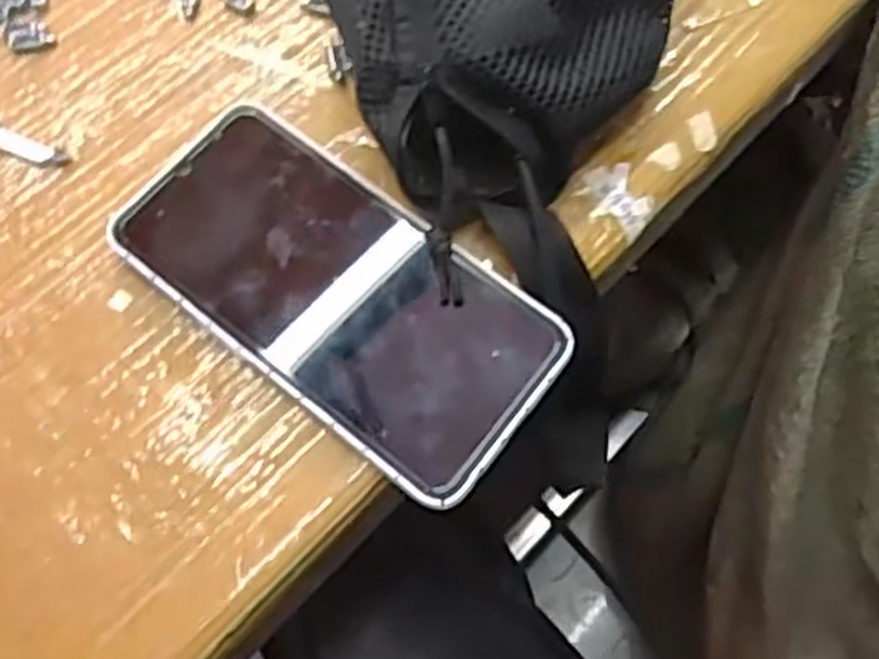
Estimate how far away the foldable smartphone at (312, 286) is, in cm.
32.6
